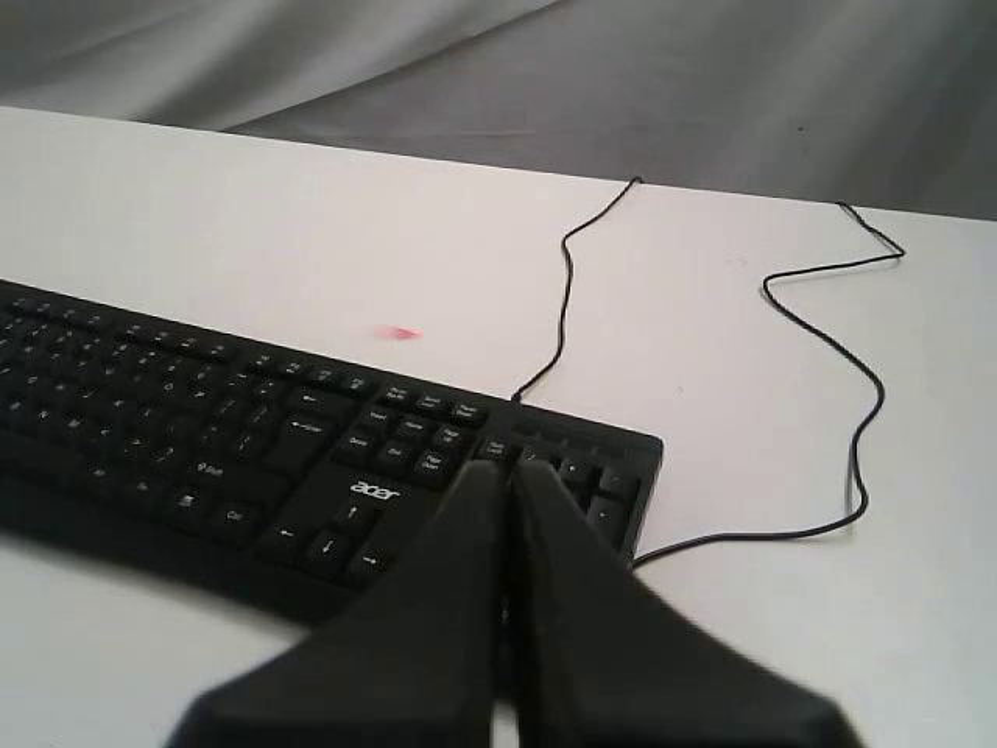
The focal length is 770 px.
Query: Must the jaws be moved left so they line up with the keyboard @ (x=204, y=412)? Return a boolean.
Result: true
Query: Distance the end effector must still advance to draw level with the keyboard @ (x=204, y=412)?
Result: 24.1 centimeters more.
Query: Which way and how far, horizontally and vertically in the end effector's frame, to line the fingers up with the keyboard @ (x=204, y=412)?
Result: Go 14.1 centimeters to the left and 9.0 centimeters down.
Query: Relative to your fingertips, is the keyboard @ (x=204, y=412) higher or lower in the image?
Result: In the image, the keyboard @ (x=204, y=412) appears higher than the fingertips.
